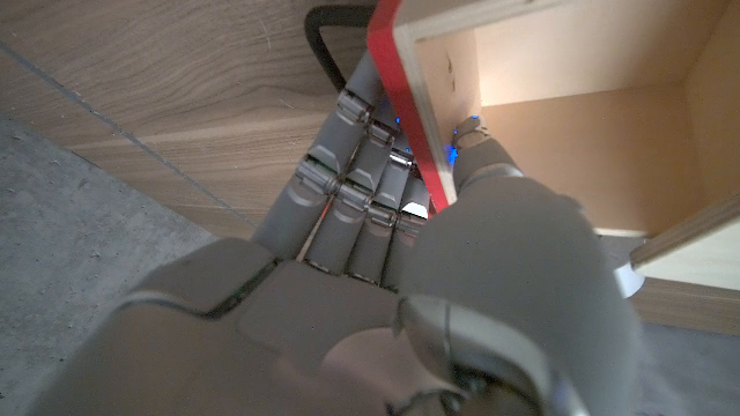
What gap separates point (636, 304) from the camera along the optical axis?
16.96 inches

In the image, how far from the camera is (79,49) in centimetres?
24.7

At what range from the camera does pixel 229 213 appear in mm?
537

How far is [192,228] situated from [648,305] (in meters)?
0.967

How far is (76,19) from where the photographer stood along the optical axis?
0.714 ft

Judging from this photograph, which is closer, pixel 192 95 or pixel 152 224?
pixel 192 95

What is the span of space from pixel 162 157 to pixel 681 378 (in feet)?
3.010

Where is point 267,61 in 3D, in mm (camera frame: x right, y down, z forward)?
(-87, -116, 208)

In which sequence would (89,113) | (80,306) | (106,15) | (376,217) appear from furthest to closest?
(80,306), (89,113), (106,15), (376,217)

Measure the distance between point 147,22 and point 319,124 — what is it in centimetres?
14.8

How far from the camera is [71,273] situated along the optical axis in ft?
1.565

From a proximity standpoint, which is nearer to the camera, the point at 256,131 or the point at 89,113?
the point at 256,131

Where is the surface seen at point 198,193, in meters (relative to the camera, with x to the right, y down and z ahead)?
(-0.336, -0.042, 0.489)

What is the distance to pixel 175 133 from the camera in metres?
0.331

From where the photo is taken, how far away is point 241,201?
0.469 metres

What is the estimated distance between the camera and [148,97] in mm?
282

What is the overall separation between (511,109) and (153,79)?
12.97 inches

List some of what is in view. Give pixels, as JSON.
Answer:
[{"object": "red-edged drawer", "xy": [522, 127]}]
